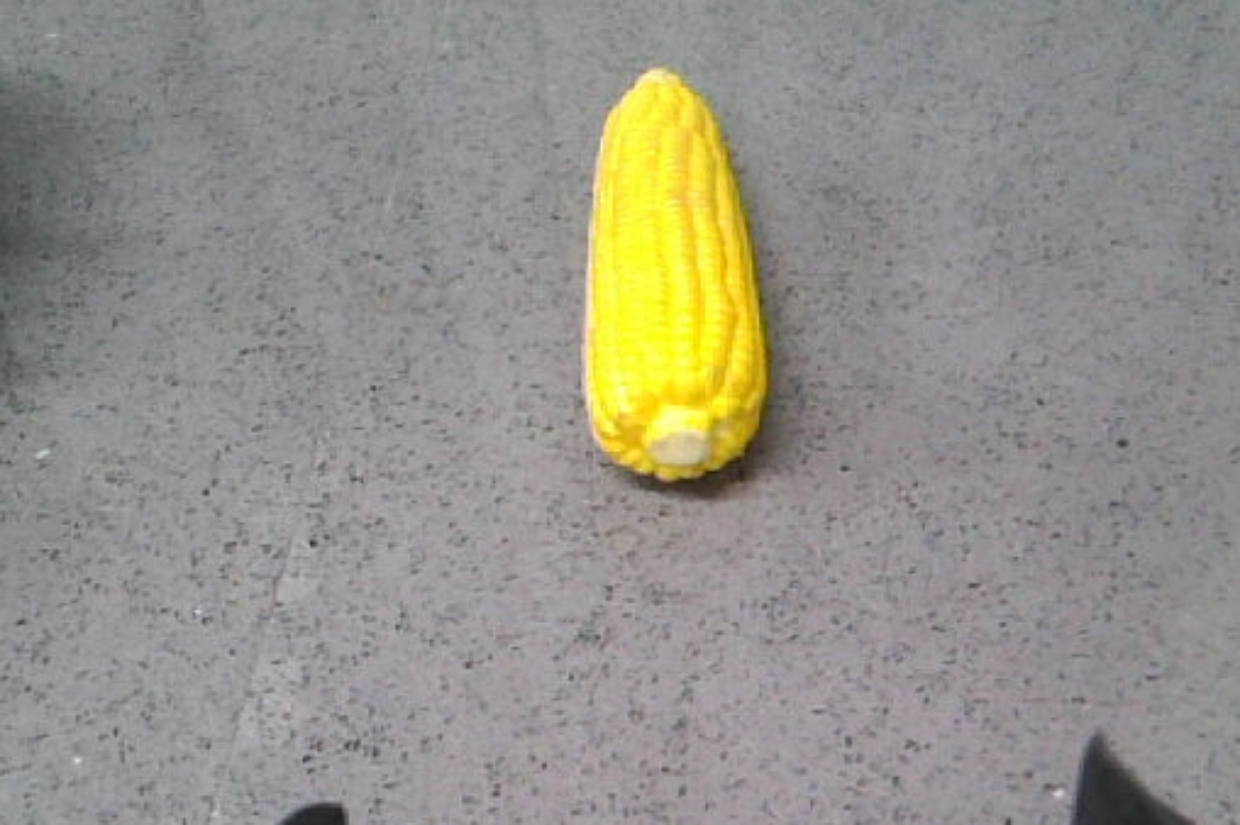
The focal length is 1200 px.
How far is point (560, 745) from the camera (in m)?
0.296
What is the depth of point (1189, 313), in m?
0.397
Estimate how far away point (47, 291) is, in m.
0.397
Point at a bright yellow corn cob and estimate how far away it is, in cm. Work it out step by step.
Location: (677, 335)
Edge pixels: (589, 274), (753, 274)
Apparent size = 753 - 589 = 164 px
Physical size ~ 4.8 cm
Distance = focal length * physical size / apparent size = 1200 * 4.8 / 164 = 35.1 cm
